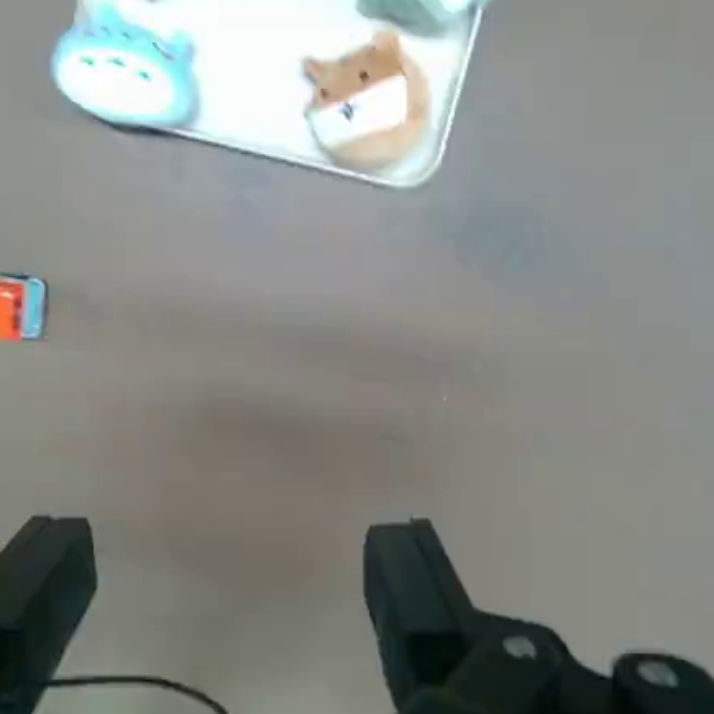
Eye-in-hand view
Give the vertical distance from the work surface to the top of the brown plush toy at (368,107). 7.4 cm
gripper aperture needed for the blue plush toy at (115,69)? 7.3 cm
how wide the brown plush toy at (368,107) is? 8.7 cm
